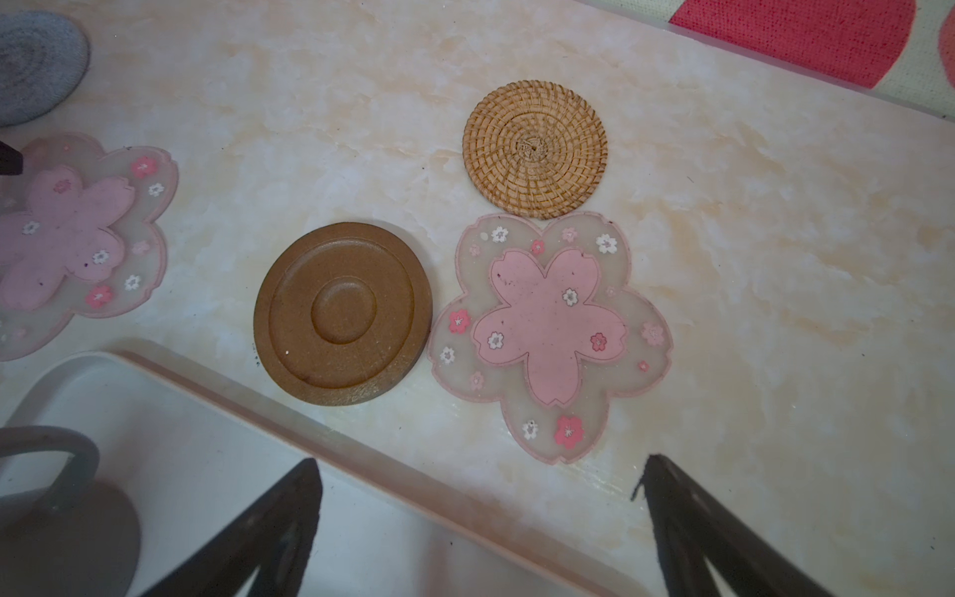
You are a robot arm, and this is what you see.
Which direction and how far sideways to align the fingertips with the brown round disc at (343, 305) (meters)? Left by 0.089 m
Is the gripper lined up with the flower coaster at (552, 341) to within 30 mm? No
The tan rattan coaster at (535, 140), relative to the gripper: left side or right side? Right
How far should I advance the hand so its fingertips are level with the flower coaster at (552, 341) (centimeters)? 11.8 cm
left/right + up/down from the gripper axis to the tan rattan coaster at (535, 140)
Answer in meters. Right by 0.040 m and up by 0.069 m
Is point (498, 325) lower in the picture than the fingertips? No
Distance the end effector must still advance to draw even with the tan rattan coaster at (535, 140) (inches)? 8.3 in
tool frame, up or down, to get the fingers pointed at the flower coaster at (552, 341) Down
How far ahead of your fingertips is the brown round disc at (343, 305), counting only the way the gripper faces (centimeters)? 12.6 cm
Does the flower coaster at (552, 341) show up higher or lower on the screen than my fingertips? Higher
